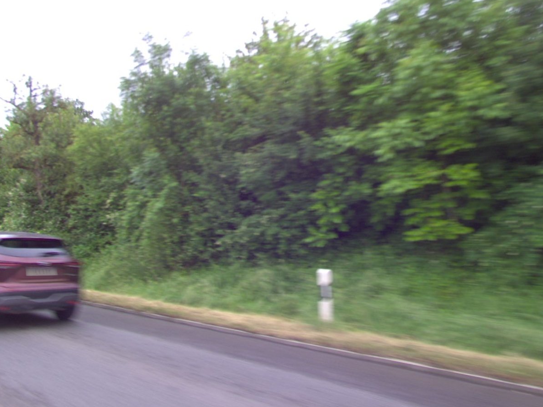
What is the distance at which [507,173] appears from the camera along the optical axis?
993 cm

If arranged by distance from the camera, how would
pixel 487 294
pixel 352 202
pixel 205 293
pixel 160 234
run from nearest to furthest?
pixel 487 294, pixel 205 293, pixel 352 202, pixel 160 234

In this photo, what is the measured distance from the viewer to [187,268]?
14229 mm

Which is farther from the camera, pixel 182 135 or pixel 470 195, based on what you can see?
pixel 182 135

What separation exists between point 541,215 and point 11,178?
1074 inches

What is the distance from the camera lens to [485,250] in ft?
32.8

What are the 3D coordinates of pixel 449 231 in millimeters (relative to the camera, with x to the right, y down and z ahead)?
(4568, 697, 11873)

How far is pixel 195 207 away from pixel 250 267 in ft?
7.95

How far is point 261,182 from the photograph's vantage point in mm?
12387

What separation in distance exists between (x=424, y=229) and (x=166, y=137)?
8.89 meters

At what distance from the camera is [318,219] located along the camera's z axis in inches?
490

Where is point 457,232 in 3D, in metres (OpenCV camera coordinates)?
(4.11, 0.63, 10.23)

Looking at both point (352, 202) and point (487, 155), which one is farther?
point (352, 202)

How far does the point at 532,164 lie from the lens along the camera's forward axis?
31.2 ft

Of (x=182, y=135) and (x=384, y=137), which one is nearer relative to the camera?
(x=384, y=137)

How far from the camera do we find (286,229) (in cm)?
1233

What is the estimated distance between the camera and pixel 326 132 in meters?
12.4

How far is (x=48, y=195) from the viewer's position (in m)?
21.1

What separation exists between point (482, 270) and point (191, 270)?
831 cm

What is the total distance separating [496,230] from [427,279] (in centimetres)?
168

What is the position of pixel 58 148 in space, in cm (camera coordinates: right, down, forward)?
(-965, -244, 2043)

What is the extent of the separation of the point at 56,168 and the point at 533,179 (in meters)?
19.6

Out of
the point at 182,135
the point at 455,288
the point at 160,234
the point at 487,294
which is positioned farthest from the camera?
the point at 182,135
